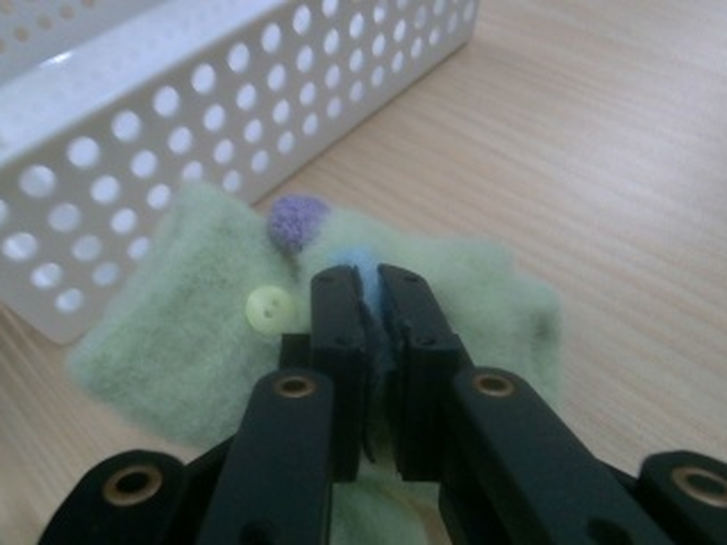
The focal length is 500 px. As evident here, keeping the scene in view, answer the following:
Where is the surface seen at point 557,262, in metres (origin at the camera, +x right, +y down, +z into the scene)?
(0.074, -0.004, 0.197)

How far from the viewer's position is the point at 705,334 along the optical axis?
0.587 feet

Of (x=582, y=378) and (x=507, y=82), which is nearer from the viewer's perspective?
(x=582, y=378)

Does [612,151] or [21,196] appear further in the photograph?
[612,151]

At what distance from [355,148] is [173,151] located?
9.8 cm

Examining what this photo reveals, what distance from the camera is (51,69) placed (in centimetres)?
28.4

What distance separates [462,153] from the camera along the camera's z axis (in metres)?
0.23

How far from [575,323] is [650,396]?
0.03 metres

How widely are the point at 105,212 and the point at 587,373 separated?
16.7cm

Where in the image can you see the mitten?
[201, 341]

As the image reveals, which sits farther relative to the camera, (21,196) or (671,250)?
(671,250)

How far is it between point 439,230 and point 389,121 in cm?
7.3

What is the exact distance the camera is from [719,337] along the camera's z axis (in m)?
0.18

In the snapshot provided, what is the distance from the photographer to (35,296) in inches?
5.93

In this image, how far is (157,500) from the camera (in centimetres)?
5.2

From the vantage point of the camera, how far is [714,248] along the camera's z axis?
7.88 inches

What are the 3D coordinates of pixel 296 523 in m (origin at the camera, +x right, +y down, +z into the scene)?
(-0.006, 0.024, 0.047)

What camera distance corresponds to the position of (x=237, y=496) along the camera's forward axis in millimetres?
49
